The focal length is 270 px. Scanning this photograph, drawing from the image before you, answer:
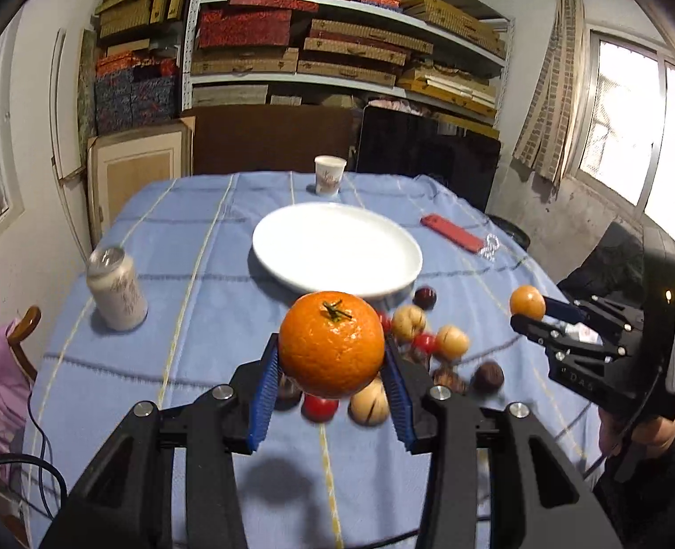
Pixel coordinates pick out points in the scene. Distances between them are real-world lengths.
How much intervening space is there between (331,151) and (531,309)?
4.419ft

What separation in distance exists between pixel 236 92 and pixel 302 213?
1.10 metres

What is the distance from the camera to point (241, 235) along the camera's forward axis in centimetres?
44.2

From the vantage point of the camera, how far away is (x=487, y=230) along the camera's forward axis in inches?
23.44

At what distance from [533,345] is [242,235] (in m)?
0.50

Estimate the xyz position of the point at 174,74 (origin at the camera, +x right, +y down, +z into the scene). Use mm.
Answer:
(-845, -1055, 950)

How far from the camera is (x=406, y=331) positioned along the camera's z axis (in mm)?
297

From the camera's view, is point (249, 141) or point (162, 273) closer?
point (162, 273)

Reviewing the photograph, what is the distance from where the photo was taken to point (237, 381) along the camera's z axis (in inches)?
3.13

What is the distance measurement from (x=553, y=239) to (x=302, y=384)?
1.75 meters

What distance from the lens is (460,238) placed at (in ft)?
1.77

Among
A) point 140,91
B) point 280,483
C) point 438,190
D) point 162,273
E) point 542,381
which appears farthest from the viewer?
point 140,91

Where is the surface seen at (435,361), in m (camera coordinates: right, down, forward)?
(0.116, 0.102, 0.296)

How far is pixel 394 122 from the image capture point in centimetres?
123.6

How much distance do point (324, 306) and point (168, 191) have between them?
24.66 inches

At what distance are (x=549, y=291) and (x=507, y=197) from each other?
1480mm

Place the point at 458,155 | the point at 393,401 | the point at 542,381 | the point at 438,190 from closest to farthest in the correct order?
the point at 393,401 → the point at 542,381 → the point at 438,190 → the point at 458,155

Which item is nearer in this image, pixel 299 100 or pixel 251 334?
pixel 251 334

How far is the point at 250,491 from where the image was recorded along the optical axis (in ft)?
0.52

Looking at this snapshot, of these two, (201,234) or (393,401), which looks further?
(201,234)

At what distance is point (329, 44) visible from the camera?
987 millimetres

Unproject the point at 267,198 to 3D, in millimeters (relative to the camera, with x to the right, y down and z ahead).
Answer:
(-152, -166, 567)

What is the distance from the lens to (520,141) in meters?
1.29
